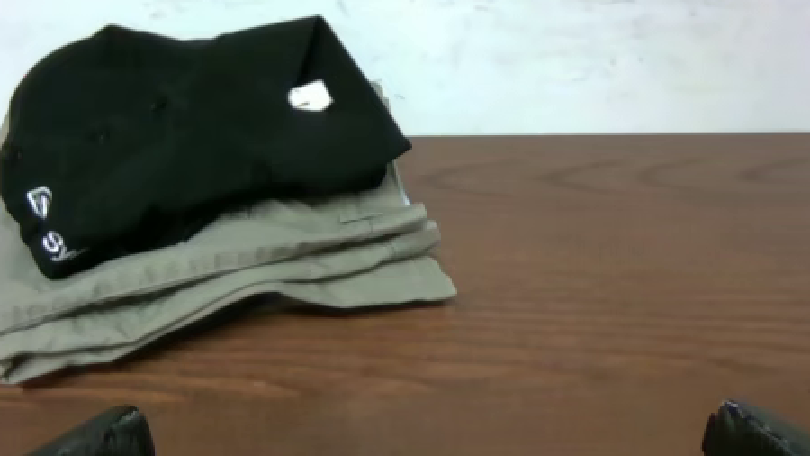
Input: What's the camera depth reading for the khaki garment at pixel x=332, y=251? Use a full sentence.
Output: The khaki garment at pixel x=332, y=251 appears at a camera distance of 357 millimeters.
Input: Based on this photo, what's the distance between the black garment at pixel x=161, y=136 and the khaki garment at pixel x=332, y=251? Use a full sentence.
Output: Going straight from the black garment at pixel x=161, y=136 to the khaki garment at pixel x=332, y=251 covers 118 millimeters.
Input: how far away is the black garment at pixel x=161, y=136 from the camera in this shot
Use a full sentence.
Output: The camera's distance to the black garment at pixel x=161, y=136 comes out to 333 millimeters.
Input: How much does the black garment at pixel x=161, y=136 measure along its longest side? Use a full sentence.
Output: The overall length of the black garment at pixel x=161, y=136 works out to 227 millimeters.
